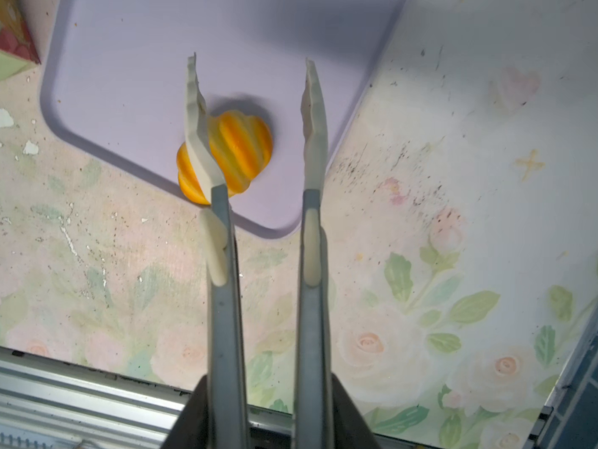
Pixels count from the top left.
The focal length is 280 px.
Measured point to point, the spot at (36, 55) and the tray at (137, 25) are 10.2 cm apart.
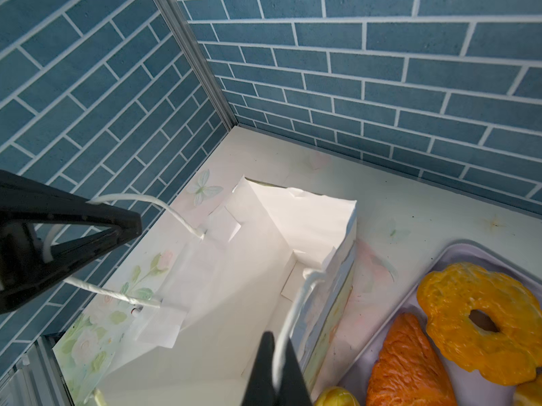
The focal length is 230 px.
Measured point to point, the spot at (480, 186) and the brownish-red croissant at (406, 362) are 30.7 cm apart.
